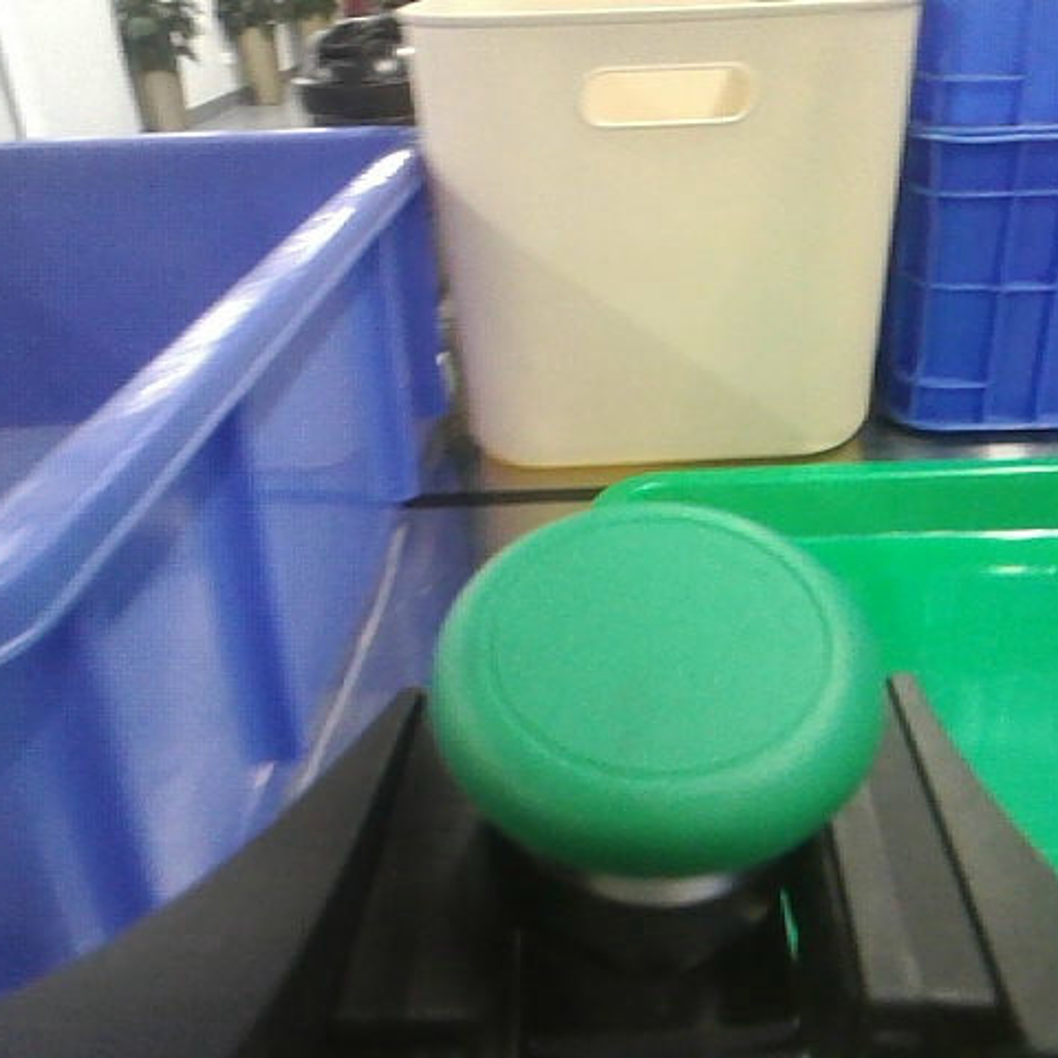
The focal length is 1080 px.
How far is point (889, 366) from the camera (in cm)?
63.0
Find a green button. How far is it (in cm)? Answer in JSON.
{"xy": [657, 706], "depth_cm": 8.2}
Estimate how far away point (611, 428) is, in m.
0.580
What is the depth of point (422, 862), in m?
0.088
